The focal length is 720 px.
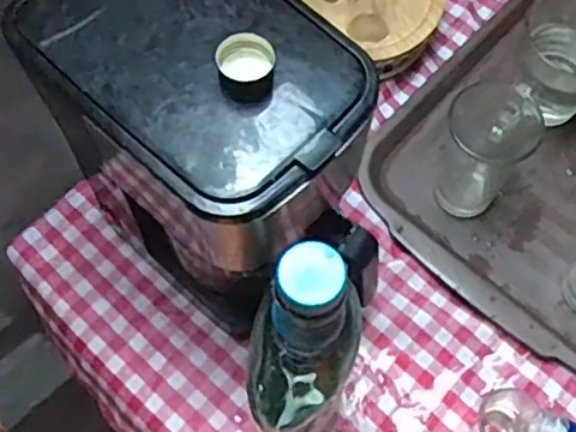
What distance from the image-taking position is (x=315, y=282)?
0.305 m

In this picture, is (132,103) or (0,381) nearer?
(132,103)

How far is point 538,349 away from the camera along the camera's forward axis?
564 millimetres

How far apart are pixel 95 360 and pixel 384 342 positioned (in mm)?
234

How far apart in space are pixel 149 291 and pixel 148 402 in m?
0.091

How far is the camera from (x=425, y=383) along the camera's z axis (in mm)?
569

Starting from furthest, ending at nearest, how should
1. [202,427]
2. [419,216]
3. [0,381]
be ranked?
1. [0,381]
2. [419,216]
3. [202,427]

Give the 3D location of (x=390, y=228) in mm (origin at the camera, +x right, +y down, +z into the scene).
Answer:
(88, 11, 610)

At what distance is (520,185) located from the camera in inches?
25.09

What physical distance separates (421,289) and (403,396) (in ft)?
0.292

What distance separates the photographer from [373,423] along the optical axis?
21.90 inches

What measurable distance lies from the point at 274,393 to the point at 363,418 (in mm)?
193

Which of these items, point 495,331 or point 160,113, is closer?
point 160,113

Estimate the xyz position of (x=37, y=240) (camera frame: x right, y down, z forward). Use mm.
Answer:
(-213, 21, 619)

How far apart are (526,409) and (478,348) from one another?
2.41 inches

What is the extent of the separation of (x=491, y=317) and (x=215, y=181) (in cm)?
30.6

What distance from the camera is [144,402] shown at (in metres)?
0.563

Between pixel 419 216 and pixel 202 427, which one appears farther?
pixel 419 216

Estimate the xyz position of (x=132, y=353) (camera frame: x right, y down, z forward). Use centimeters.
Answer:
(-12.5, 11.1, 58.2)

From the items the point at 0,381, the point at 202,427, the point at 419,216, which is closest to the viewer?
the point at 202,427

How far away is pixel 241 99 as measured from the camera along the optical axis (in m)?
0.384

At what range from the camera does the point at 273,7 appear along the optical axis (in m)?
0.409

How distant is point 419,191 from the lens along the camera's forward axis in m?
0.629
